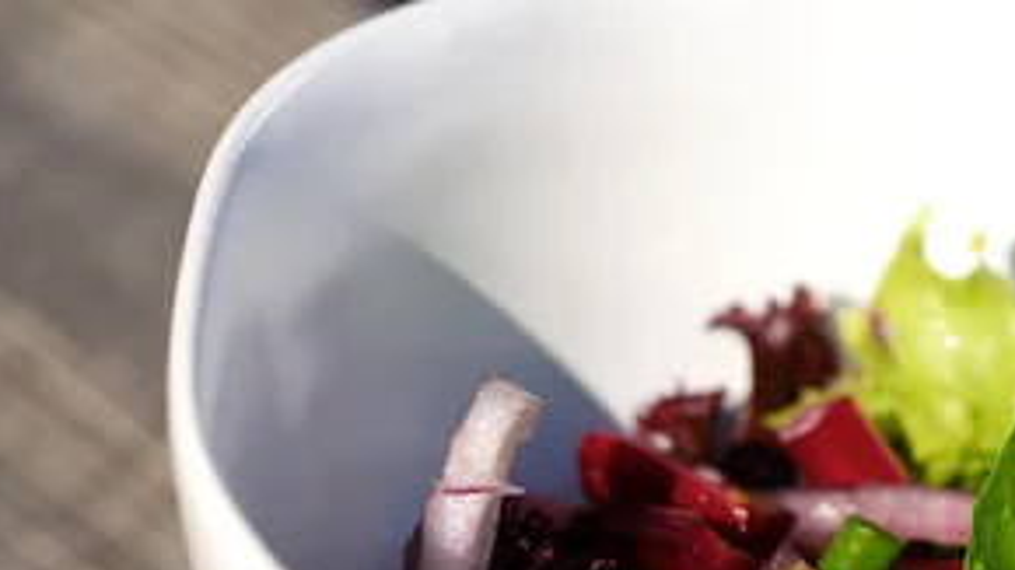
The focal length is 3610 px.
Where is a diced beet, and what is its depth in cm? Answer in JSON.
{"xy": [673, 487], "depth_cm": 39.5}
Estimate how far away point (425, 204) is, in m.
0.39
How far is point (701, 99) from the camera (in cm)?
41.6
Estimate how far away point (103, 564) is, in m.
0.44
